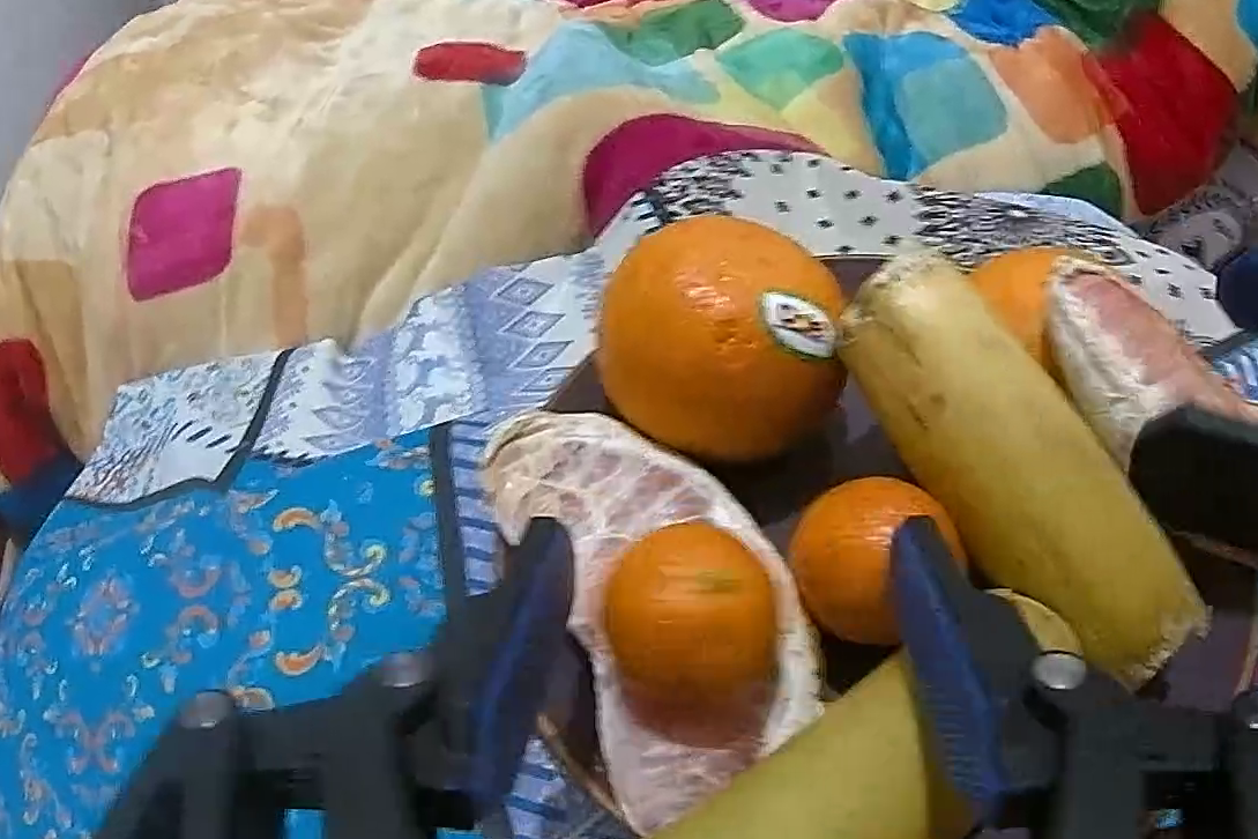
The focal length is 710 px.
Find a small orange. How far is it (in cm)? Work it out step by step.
Position in the image: (845, 533)
Edge pixels: (815, 620), (922, 490)
Size in pixels = sqrt((922 - 815)^2 + (620 - 490)^2) = 168 px
Physical size: about 3.4 cm
Depth = focal length * physical size / size in pixels = 710 * 3.4 / 168 = 14.4 cm
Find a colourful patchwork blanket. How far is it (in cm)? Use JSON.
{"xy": [292, 151], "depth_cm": 36.1}
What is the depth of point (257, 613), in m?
0.155
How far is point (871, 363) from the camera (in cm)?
15.0
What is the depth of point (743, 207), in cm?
32.2
